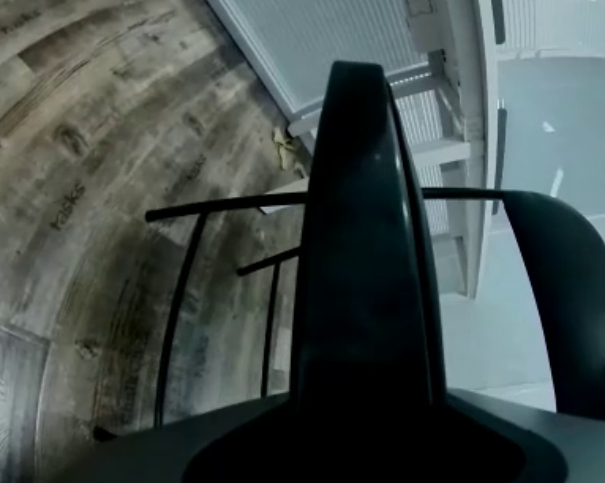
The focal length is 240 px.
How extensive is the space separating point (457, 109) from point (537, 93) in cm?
76.8

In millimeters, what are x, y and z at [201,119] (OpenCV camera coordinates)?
(-323, -377, 722)

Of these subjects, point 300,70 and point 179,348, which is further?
point 300,70

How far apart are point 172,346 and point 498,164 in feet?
5.21

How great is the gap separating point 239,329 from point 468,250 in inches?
36.47

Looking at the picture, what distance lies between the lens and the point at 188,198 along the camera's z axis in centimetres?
64.8

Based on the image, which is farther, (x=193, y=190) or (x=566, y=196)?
(x=566, y=196)

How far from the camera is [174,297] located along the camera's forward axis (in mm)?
549

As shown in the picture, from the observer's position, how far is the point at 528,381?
0.81m

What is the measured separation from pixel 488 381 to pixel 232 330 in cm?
140.7

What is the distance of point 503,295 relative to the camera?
1.15m

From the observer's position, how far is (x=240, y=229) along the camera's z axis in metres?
0.78

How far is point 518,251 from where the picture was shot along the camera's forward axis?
1.23 meters

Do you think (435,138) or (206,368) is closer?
(206,368)

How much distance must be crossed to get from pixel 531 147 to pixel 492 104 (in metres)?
0.96

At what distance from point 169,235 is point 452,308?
155.8cm

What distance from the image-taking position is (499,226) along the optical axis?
1.38m

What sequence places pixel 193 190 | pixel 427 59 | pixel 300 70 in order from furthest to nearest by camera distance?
pixel 300 70 > pixel 427 59 > pixel 193 190

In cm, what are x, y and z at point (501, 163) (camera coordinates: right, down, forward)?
(104.3, -47.9, 99.4)

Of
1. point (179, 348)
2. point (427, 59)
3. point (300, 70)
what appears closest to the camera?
point (179, 348)

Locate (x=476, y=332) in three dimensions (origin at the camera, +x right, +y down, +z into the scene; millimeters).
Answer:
(1063, 558, 1143)

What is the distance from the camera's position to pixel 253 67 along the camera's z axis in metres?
0.97

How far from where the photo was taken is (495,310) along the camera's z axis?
1.14m
